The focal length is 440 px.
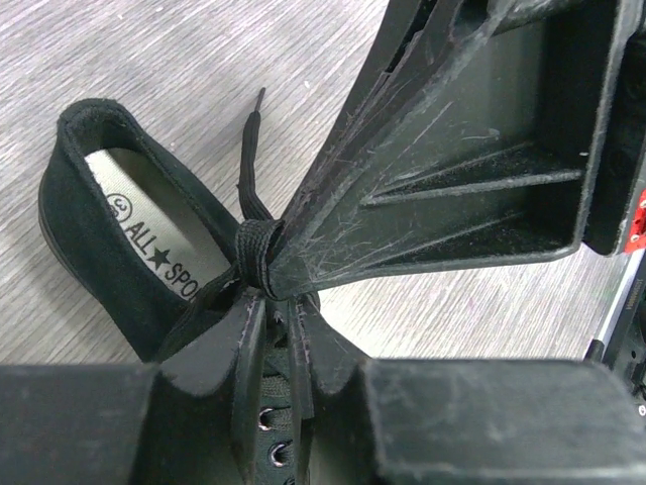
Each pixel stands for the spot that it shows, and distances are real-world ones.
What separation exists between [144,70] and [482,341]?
0.875ft

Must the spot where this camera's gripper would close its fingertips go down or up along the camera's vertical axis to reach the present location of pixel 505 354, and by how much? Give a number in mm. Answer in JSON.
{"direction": "down", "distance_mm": 58}

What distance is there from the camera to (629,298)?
1.272 feet

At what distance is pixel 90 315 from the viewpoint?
0.187 m

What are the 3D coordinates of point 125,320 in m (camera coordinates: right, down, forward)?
(-0.073, 0.029, 0.154)

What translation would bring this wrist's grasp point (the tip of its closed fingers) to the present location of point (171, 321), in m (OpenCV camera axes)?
(-0.037, 0.010, 0.003)

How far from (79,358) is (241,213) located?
0.336 ft

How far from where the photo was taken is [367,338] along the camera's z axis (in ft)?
0.848

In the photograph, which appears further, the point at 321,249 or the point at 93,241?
the point at 93,241

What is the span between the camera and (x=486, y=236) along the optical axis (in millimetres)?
122

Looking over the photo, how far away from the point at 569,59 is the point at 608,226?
40 mm

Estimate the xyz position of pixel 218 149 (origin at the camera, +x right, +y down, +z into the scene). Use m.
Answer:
(-0.057, -0.050, 0.230)

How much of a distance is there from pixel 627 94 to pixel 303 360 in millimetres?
82

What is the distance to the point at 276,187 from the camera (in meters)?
0.244

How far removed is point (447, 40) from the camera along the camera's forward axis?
8.7 cm

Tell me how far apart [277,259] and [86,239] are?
7.6 centimetres

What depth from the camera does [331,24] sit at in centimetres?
28.1

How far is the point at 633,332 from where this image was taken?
1.217 ft

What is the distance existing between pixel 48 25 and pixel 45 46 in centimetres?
1.1

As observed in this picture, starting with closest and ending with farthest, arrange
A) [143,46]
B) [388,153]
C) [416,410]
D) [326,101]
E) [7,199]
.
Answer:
[416,410]
[388,153]
[7,199]
[143,46]
[326,101]

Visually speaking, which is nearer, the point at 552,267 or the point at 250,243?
the point at 250,243

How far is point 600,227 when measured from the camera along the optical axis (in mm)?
110

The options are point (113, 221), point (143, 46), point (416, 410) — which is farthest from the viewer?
point (143, 46)

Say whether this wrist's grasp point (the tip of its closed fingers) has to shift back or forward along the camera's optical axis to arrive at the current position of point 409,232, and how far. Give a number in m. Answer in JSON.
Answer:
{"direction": "back", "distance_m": 0.029}

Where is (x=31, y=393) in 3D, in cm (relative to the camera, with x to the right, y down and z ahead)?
(-2.2, 1.2, 3.1)

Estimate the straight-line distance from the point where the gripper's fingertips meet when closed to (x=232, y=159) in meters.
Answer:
0.111

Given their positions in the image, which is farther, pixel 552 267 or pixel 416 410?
pixel 552 267
